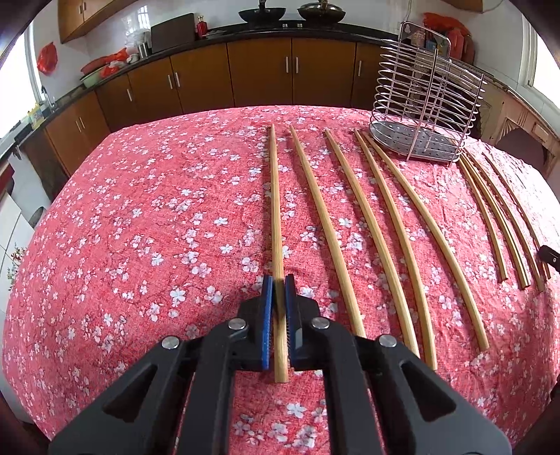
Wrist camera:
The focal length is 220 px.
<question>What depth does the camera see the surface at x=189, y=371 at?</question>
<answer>About 6.2 centimeters.</answer>
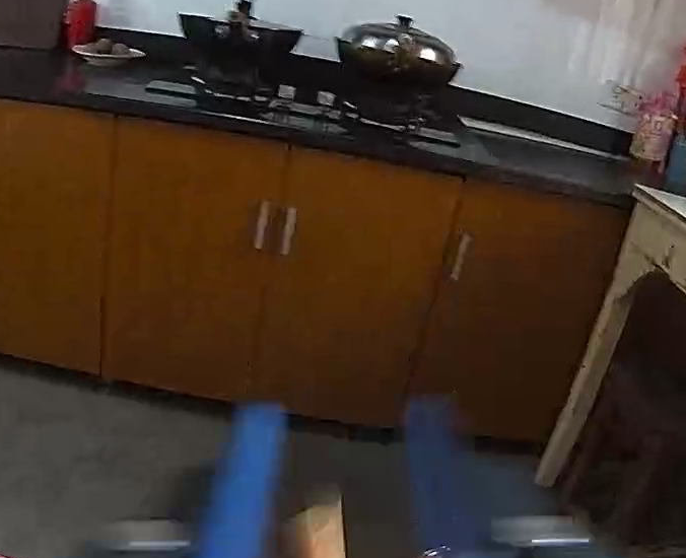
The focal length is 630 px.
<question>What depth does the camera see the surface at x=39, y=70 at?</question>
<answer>About 139.9 centimeters.</answer>
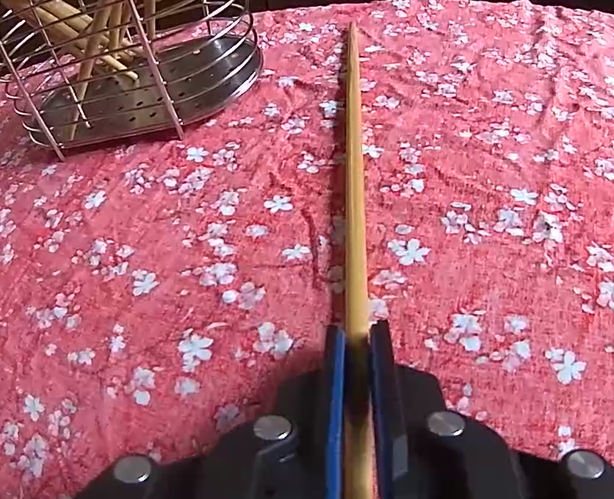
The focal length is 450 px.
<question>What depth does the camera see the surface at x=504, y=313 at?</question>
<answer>About 13.1 centimeters.</answer>
